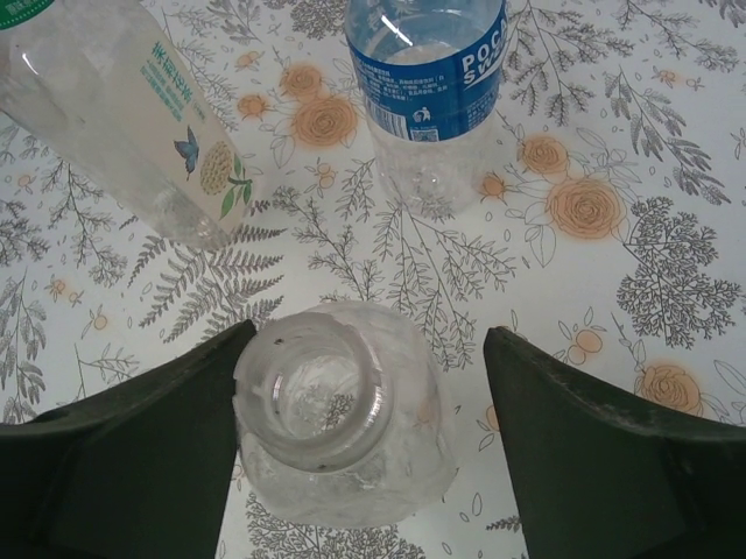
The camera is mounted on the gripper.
Straight-line check: does the blue label lie more than 24 centimetres from the fingertips? Answer yes or no.

no

Is the blue-labelled bottle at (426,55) to the left of the parallel jaws? Answer yes or no.

no

